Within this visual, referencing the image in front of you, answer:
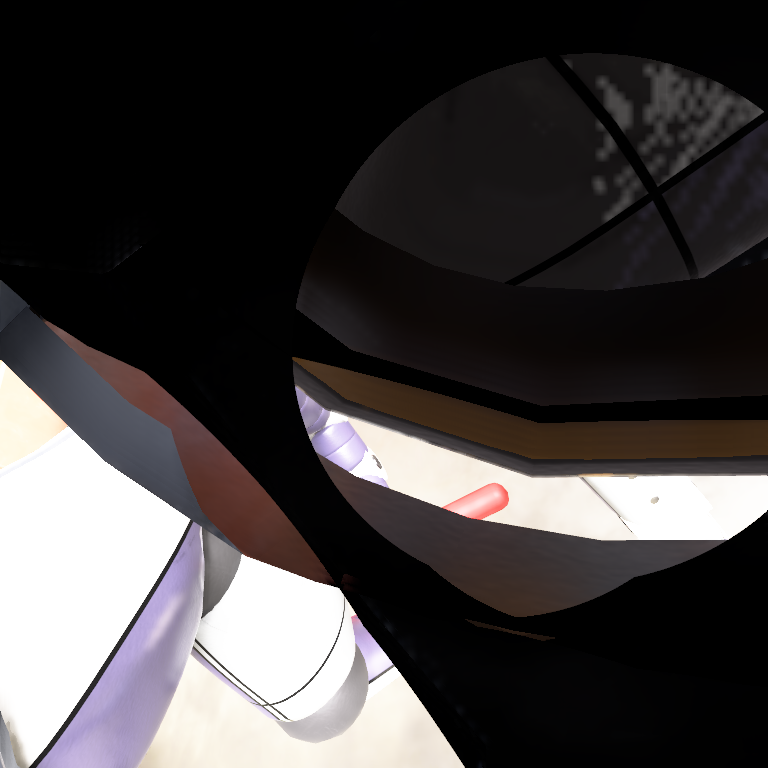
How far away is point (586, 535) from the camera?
50.0cm

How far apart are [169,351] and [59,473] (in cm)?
7.3

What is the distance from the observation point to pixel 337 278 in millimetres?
29

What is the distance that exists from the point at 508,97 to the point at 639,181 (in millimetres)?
11

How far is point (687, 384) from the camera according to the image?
0.024m

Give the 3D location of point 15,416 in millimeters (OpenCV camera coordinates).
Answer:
(-723, 64, 1063)

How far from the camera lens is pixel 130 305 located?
0.82 inches

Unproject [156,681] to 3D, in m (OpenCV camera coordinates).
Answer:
(-0.031, 0.041, 0.075)

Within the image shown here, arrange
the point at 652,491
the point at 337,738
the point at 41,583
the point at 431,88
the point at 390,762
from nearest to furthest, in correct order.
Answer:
the point at 431,88 < the point at 41,583 < the point at 652,491 < the point at 390,762 < the point at 337,738

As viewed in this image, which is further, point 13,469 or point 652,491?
point 652,491

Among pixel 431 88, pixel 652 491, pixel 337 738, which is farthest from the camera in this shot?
pixel 337 738

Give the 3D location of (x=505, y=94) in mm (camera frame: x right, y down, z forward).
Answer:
(9, -21, 40)

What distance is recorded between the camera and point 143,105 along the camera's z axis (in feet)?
0.068

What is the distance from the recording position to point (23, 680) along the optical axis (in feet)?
0.198

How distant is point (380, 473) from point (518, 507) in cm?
40.2

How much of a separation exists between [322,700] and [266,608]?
0.028 metres

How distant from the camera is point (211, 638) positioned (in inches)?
3.64

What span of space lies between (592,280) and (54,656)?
71 millimetres

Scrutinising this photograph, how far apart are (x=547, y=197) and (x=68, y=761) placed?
78 mm

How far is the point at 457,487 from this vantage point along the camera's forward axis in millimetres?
599

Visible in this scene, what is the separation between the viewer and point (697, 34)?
0.015 meters

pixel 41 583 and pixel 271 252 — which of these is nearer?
pixel 271 252
